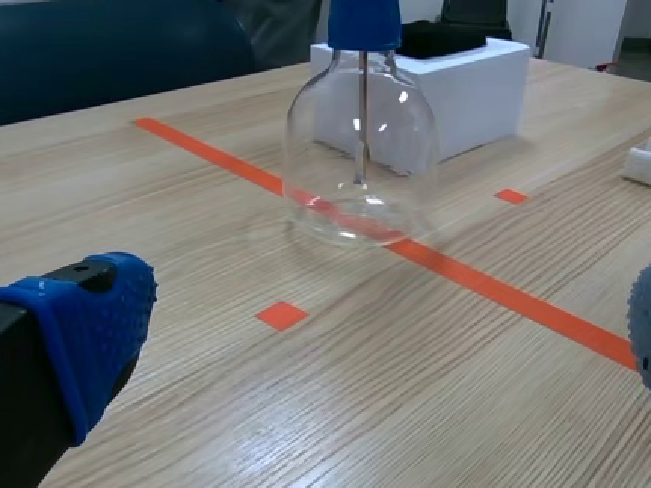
[request] Estimate the distance from the camera to the spot at (x=204, y=449). Tell me briefly.
[reply] The depth is 0.223 m.
[request] please estimate depth for the spot at (x=530, y=440)
Tell me briefly.
[reply] About 0.229 m from the camera.
[request] Compute the norm of the vector from the spot at (x=574, y=91) to the spot at (x=574, y=346). Tell me briefly.
[reply] Just about 0.488 m.
[request] does the spot at (x=574, y=91) sit further than 0.3 m away from the lens
[reply] yes
[request] What's the depth to the spot at (x=642, y=253)? Tell me briefly.
[reply] It's 0.362 m away.
[request] How far does the spot at (x=482, y=195) lie from the point of view of this shot? Tell me briefly.
[reply] 0.428 m, roughly.
